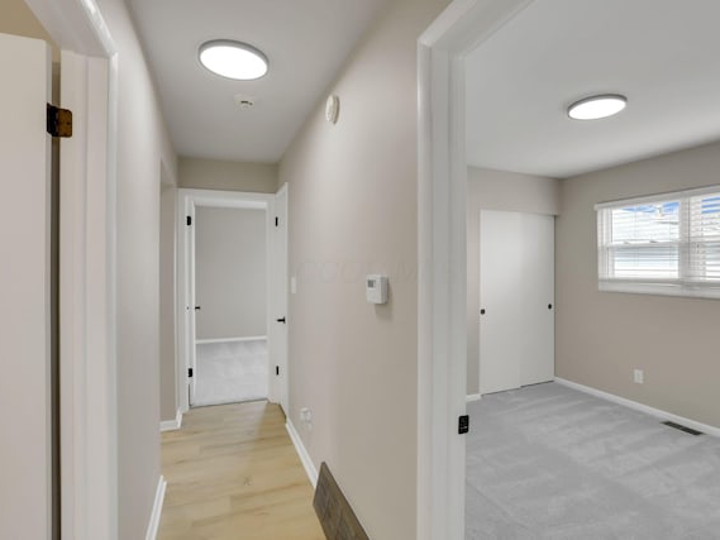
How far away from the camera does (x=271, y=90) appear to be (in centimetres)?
223

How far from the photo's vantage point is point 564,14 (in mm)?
1531

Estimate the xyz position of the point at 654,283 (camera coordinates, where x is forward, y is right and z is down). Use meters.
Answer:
(3.55, 2.93, 0.14)

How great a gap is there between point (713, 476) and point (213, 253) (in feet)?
23.3

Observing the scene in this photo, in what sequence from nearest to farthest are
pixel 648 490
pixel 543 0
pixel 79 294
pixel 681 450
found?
1. pixel 79 294
2. pixel 543 0
3. pixel 648 490
4. pixel 681 450

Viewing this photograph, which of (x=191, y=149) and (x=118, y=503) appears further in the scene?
(x=191, y=149)

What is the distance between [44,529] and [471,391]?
366cm

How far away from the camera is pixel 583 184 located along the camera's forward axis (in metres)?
4.20

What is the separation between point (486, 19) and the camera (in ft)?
3.23

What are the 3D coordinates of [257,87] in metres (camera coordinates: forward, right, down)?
(2.20, -0.60, -1.07)

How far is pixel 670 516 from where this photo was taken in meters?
2.06

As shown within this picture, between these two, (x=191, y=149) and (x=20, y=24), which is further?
(x=191, y=149)

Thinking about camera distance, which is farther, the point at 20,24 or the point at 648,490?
the point at 648,490

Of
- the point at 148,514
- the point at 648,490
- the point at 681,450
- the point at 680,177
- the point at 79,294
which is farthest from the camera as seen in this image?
the point at 680,177

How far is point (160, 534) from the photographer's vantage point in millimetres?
1986

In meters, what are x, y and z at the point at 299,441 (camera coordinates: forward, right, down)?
(2.86, -0.46, 1.32)

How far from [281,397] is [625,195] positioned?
414 cm

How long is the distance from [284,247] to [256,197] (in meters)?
0.68

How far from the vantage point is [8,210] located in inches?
40.4

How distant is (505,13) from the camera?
95 centimetres

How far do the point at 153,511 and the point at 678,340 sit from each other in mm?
4301

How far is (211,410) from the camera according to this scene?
3705 millimetres

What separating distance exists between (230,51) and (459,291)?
62.5 inches
